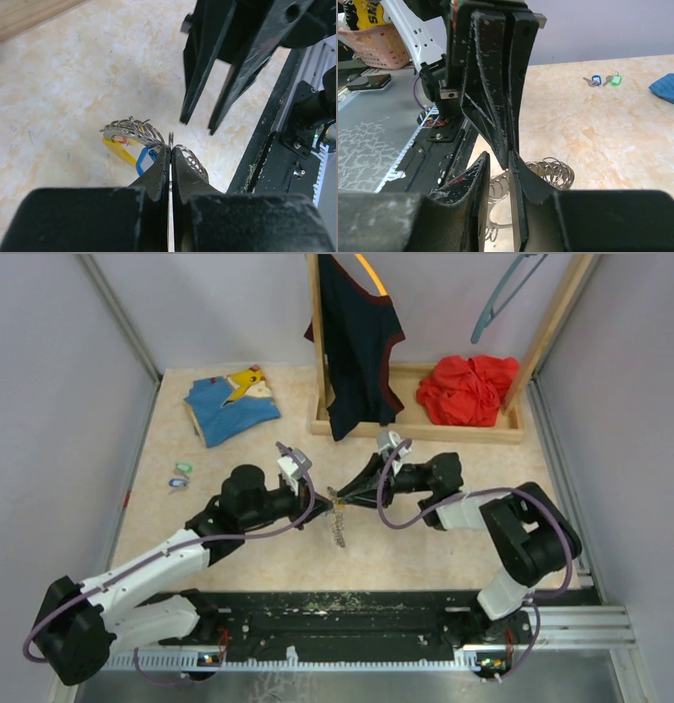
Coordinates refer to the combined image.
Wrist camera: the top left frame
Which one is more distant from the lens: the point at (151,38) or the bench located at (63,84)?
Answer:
The point at (151,38)
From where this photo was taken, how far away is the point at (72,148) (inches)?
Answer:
About 11.4 in
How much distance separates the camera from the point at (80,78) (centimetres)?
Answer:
About 33.0 cm
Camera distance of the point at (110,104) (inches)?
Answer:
About 13.0 in
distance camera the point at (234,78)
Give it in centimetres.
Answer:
About 11.8 cm
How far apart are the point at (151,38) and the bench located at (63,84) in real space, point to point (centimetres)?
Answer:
About 19.2 cm
